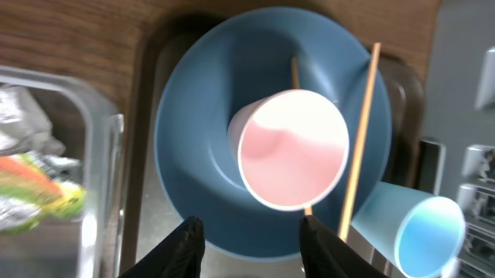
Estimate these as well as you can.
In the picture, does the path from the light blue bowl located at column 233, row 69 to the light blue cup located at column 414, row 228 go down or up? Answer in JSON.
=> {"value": "down"}
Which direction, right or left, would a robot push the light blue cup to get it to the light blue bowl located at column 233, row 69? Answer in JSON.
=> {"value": "left"}
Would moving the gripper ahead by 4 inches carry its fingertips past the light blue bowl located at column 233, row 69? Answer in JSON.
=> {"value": false}
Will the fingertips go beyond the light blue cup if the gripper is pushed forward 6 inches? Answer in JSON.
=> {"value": true}
